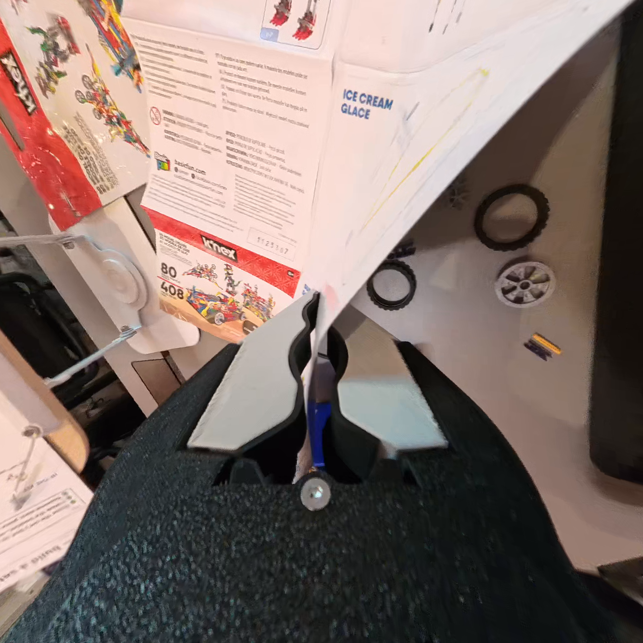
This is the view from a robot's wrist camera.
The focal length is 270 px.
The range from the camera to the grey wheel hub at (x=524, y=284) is 21.4 centimetres.
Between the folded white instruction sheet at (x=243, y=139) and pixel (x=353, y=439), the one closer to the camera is pixel (x=353, y=439).
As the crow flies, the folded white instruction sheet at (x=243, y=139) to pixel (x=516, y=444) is 39.6 centimetres.
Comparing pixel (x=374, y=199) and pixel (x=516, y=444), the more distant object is pixel (x=516, y=444).
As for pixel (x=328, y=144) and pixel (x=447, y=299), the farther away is pixel (x=447, y=299).
